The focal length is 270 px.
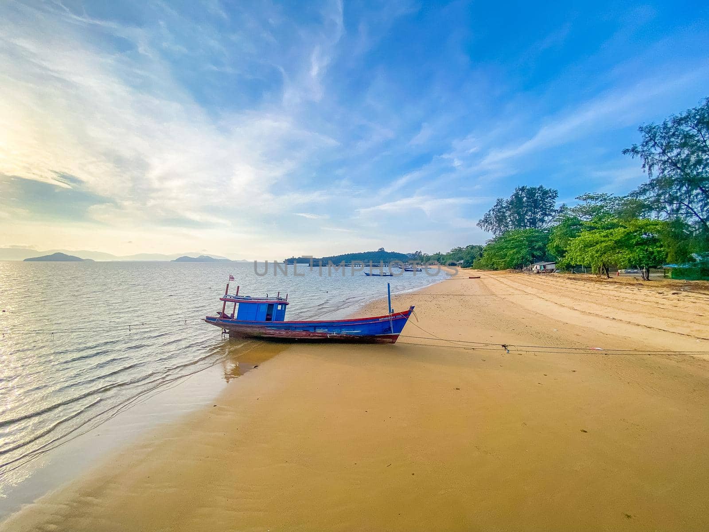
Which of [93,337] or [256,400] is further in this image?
[93,337]

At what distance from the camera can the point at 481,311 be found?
18.5 m

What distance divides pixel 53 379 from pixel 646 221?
39.6 meters

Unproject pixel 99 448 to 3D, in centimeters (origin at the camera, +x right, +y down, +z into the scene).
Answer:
(-546, 391, 579)

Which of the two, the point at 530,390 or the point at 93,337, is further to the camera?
the point at 93,337

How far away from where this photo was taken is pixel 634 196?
2383 cm

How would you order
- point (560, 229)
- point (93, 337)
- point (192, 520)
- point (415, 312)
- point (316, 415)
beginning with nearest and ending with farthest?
point (192, 520) < point (316, 415) < point (93, 337) < point (415, 312) < point (560, 229)

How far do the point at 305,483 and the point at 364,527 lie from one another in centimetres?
121

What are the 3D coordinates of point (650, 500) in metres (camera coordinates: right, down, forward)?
(4.07, 3.22, 3.72)

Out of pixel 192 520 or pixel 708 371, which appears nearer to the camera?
pixel 192 520

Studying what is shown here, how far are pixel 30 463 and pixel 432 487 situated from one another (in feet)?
25.5

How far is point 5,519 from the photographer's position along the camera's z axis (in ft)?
13.3

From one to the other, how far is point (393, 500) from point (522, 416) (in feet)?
12.1

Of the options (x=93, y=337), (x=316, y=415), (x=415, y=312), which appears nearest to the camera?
(x=316, y=415)

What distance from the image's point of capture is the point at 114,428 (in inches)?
258

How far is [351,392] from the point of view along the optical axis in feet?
25.1

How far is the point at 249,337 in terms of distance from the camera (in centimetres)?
1421

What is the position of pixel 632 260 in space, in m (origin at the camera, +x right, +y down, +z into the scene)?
(24.67, -0.49, 24.09)

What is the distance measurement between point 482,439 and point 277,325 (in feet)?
33.5

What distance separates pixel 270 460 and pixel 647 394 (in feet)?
28.9

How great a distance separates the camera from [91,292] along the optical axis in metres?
32.5

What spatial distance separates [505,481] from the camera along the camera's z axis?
13.5ft

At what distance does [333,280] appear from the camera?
6425 centimetres
